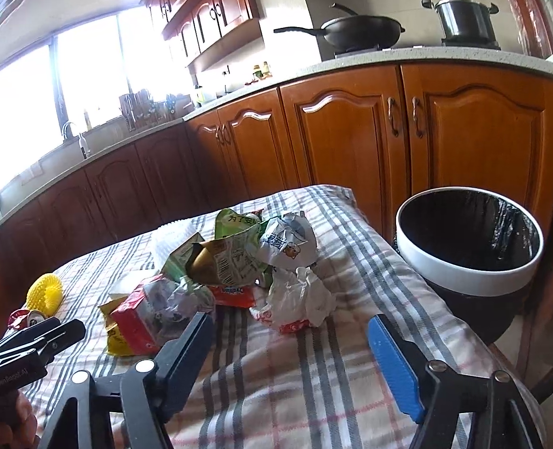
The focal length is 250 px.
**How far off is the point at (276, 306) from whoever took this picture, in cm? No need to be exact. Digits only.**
17

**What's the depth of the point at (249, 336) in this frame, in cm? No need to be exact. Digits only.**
21

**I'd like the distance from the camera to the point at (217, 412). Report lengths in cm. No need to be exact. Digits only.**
14

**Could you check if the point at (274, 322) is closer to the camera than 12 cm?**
no

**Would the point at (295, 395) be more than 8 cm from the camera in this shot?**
yes

